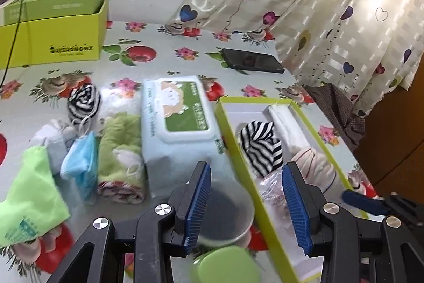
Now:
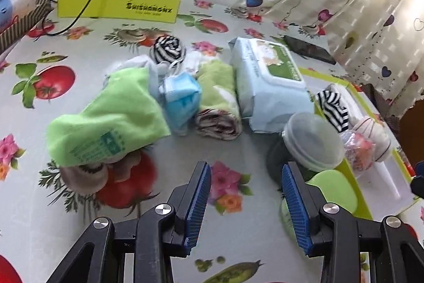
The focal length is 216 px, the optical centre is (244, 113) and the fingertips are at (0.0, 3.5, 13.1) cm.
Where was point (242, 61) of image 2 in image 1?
[142, 113]
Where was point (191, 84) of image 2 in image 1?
[82, 160]
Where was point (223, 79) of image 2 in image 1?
[128, 135]
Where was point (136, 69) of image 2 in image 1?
[37, 149]
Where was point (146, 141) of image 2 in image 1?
[52, 224]
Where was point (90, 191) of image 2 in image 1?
[31, 259]
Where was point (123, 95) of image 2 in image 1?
[26, 183]
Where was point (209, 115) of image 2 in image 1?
[106, 187]
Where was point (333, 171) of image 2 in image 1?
[232, 248]
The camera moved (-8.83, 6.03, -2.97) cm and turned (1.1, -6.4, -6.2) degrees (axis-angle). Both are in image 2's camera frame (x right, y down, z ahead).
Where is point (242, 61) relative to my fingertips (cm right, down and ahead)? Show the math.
Same point in image 1: (142, 113)
Lens distortion: too large to triangulate
Depth by eye: about 27.1 cm
Right of the camera: about -0.3 cm
Down from the camera: about -6.7 cm
Offset = (right, down, depth) - fingertips = (-0.3, -6.7, 27.1) - (0.0, 3.5, 13.1) = (-0.3, -10.2, 14.0) cm
Is that point where the fingertips would close? no
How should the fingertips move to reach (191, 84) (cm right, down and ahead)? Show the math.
Same point in image 1: (82, 160)
Lens distortion: too large to triangulate
Depth by eye: about 20.1 cm
Right of the camera: about -5.1 cm
Down from the camera: about -2.8 cm
Offset = (right, down, depth) - fingertips = (-5.1, -2.8, 20.1) - (0.0, 3.5, 13.1) = (-5.1, -6.3, 7.0) cm
Is that point where the fingertips would close? no
